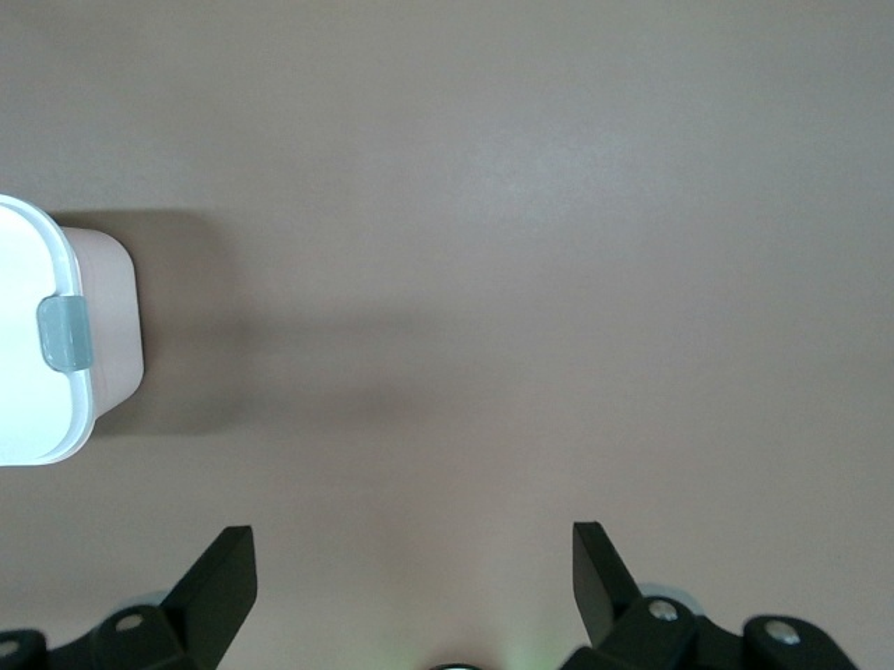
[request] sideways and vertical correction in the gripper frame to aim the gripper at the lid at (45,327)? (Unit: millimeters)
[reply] left: 328mm, then up: 35mm
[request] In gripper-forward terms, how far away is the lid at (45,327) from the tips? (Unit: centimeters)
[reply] 29.6cm
